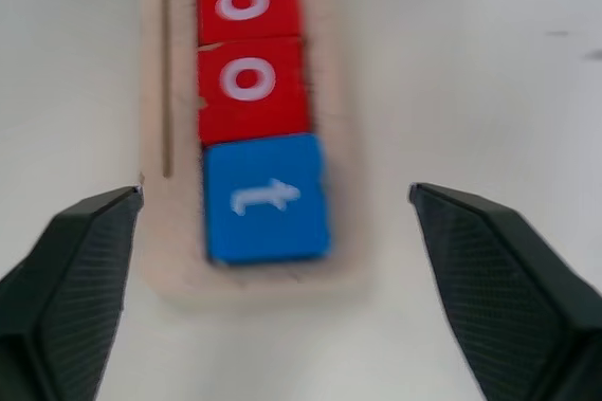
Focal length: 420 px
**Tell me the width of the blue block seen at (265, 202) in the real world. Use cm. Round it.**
The blue block seen at (265, 202): about 3 centimeters.

